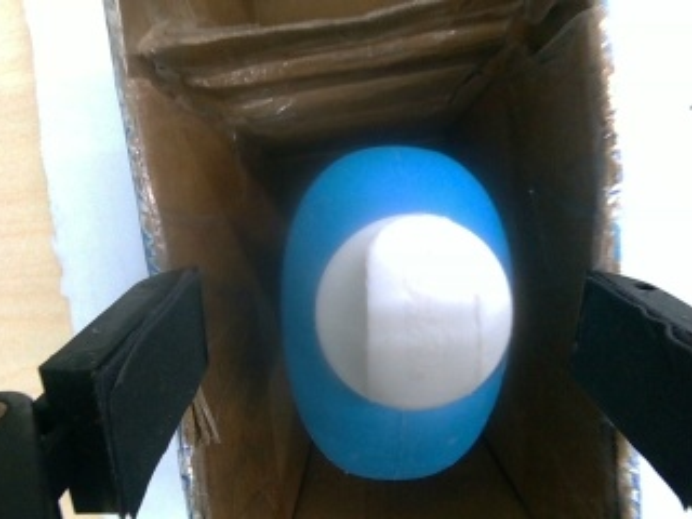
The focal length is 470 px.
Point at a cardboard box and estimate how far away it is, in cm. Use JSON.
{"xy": [269, 83], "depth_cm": 14.4}
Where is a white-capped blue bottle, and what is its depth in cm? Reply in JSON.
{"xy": [396, 301], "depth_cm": 6.8}
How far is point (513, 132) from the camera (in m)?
0.141
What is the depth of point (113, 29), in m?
0.104
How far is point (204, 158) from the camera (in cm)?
13.9
